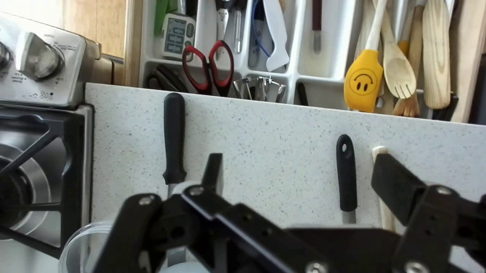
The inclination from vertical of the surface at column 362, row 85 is 76 deg.
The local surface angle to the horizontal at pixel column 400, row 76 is 14 deg.
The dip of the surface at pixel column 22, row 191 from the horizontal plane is 79 deg.
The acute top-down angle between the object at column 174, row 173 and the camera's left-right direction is 89 deg.
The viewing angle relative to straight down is 8 deg.
